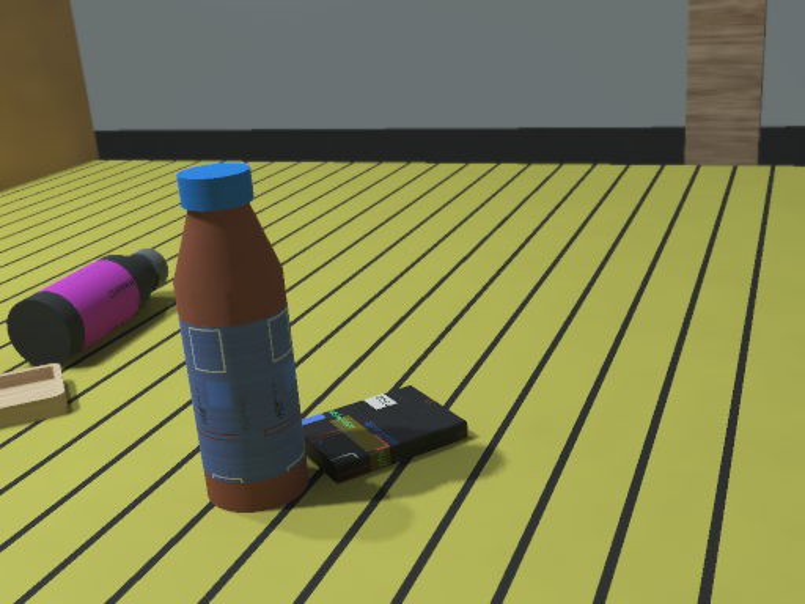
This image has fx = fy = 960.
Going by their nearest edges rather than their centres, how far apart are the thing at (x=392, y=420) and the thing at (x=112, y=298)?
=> 181 mm
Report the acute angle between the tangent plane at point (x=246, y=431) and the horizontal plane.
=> 90 degrees
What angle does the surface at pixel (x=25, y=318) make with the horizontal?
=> 90 degrees
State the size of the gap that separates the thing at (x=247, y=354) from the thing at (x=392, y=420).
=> 6 mm
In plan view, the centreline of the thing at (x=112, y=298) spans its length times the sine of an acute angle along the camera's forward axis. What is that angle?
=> 73 degrees
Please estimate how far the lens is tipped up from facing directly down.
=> 70 degrees
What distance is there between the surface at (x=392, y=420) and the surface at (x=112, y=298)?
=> 245 mm
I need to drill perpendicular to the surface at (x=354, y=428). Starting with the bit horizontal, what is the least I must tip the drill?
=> 90 degrees
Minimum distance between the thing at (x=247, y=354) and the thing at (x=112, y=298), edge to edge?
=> 179 mm
